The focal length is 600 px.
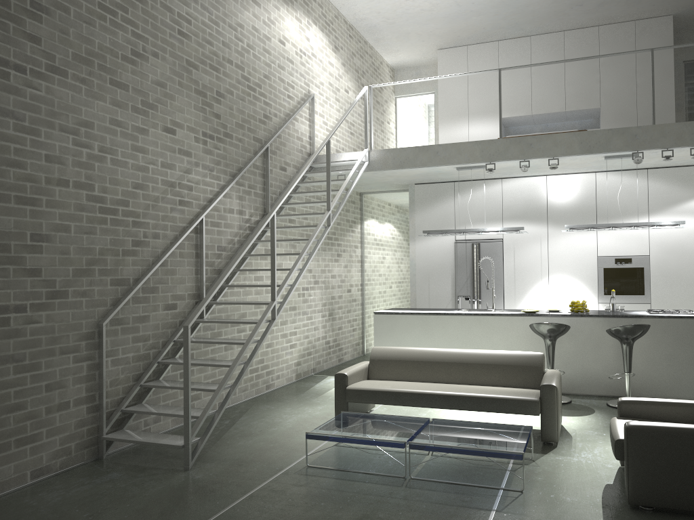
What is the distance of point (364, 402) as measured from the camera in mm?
5759

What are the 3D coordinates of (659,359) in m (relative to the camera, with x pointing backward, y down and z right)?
(-6.98, 1.16, 3.63)

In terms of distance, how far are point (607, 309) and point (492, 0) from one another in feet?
17.9

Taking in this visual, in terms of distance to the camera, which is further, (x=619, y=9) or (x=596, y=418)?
(x=619, y=9)

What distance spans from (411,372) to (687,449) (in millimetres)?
2951

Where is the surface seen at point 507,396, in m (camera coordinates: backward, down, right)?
(-5.30, 1.20, 1.42)

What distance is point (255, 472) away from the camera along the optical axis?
181 inches

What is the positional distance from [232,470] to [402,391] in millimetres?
1771

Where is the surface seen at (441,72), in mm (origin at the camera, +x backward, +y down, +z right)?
(-12066, -3762, 1898)

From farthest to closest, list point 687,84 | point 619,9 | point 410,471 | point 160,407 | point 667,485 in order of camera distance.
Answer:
point 687,84 → point 619,9 → point 160,407 → point 410,471 → point 667,485

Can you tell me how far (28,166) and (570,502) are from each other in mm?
4472

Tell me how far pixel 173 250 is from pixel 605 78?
28.8 feet

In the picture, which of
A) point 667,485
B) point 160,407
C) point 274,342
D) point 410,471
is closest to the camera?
point 667,485

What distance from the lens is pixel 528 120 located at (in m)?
11.8

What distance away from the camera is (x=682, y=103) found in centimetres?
1120

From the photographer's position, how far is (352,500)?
158 inches

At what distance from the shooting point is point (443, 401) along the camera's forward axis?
216 inches

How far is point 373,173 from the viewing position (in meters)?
8.99

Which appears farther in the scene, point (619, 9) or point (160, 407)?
point (619, 9)

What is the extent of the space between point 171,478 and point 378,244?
699 cm

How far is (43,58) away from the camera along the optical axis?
4580 millimetres

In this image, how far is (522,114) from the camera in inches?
452
